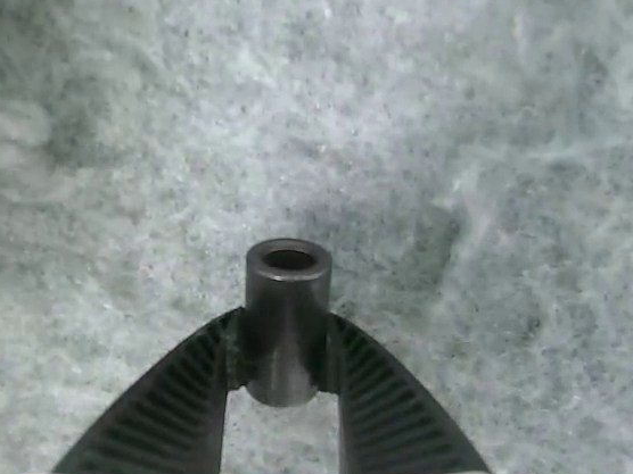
Prompt: Depth of the dark cylindrical metal sleeve at x=288, y=285 from the viewer?
Response: Somewhere near 112 mm.

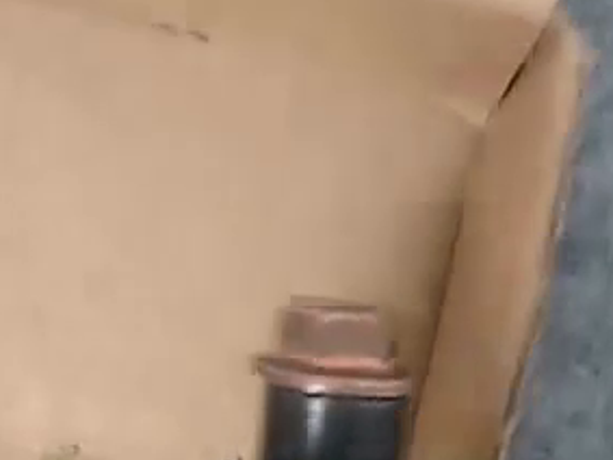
Prompt: Depth of the point at x=68, y=382 from the viewer?
Response: Somewhere near 167 mm.

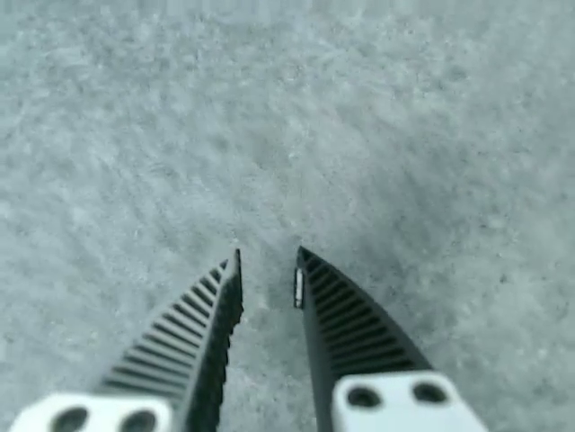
Prompt: Depth of the bench at x=359, y=108 from the viewer?
Response: Somewhere near 182 mm.

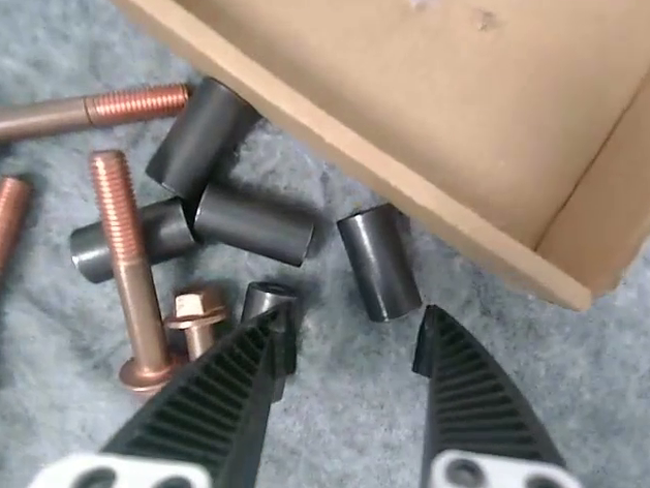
Prompt: Depth of the point at x=235, y=201 from the viewer?
Response: Somewhere near 146 mm.

